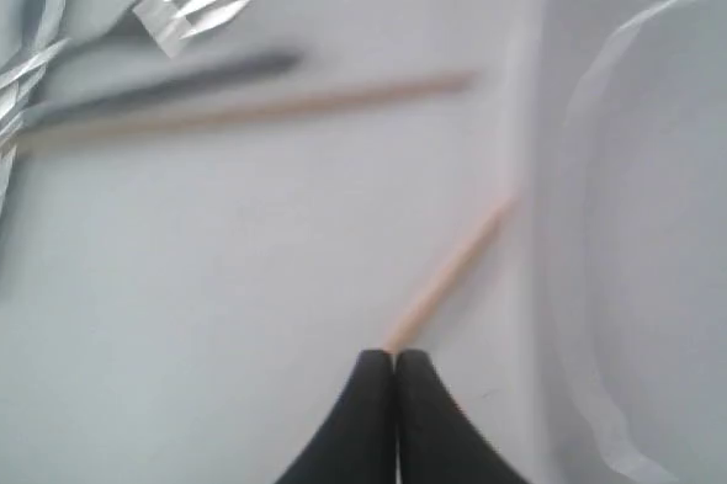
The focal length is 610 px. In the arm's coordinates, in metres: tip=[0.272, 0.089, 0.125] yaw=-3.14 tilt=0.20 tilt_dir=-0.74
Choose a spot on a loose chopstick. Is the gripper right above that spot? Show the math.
Loose chopstick: at (451, 275)
Going straight down, the gripper lands at: (423, 281)
Error right in the picture: about 0.011 m
Error up in the picture: about 0.003 m
Picture right, in the arm's axes = (cos(yaw), sin(yaw)) = (cos(-3.14), sin(-3.14)) = (-1.000, -0.002)
Picture up, in the arm's axes = (-sin(yaw), cos(yaw)) = (0.002, -1.000)
Move = error right * picture right + error up * picture up = 0.011 * (-1.000, -0.002) + 0.003 * (0.002, -1.000) = (-0.011, -0.003) m
Goal = tip + move = (0.272, 0.089) + (-0.011, -0.003) = (0.261, 0.086) m
Distance to move = sqrt((-0.011)^2 + (-0.003)^2) = 0.011 m
Lined up (within 0.02 m)? 0.011 < 0.02, so yes
